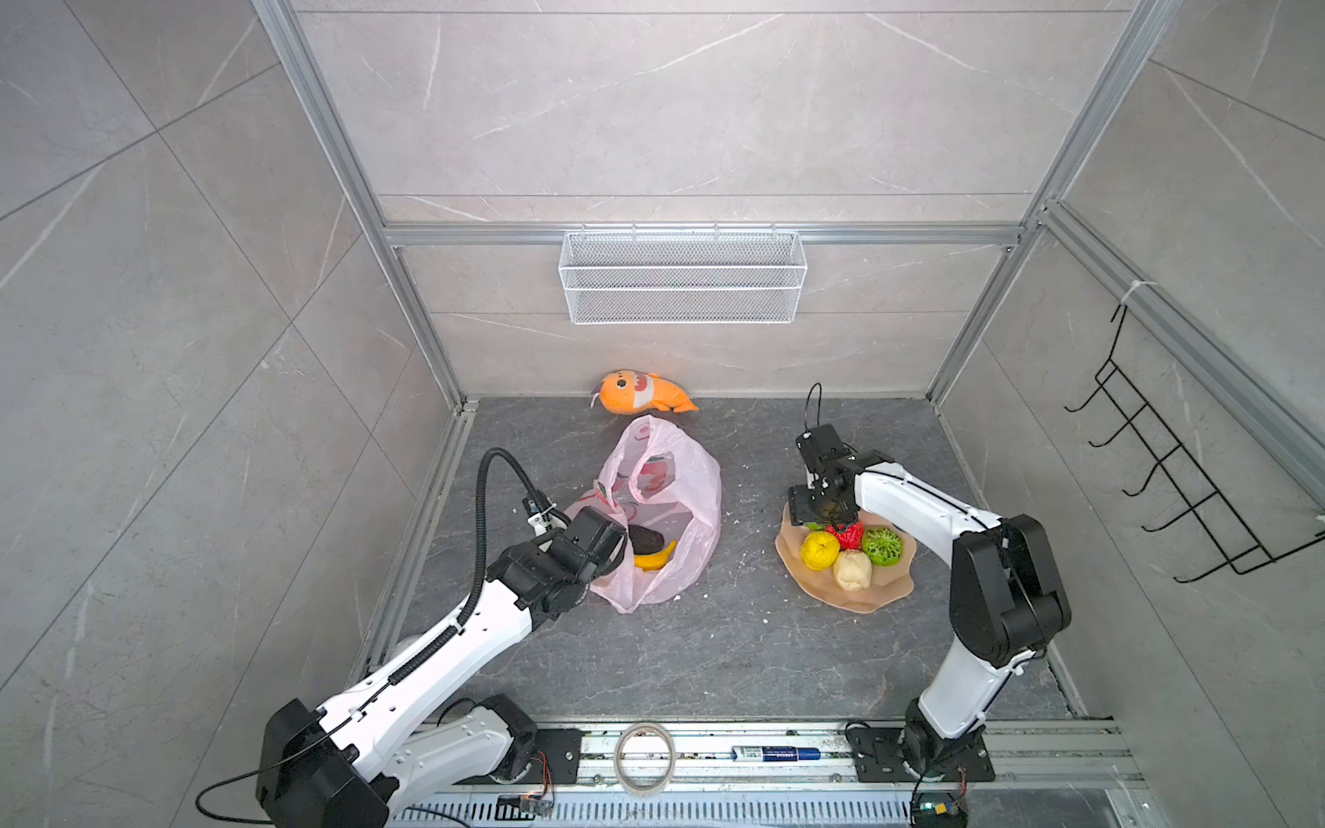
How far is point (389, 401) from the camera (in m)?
0.995
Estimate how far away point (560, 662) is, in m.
0.840
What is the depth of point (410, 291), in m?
1.013
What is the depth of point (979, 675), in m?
0.541
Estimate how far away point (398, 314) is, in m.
1.040
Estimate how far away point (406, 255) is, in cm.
98.7
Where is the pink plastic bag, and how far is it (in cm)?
(666, 488), 84.0 cm
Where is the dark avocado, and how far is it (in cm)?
(644, 540), 93.3 cm
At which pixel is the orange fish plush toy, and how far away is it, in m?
(623, 392), 1.121 m
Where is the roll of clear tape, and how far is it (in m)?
(642, 725), 0.761 m
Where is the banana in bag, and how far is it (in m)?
(648, 560), 0.935 m
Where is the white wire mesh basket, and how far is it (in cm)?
(756, 285), 89.9 cm
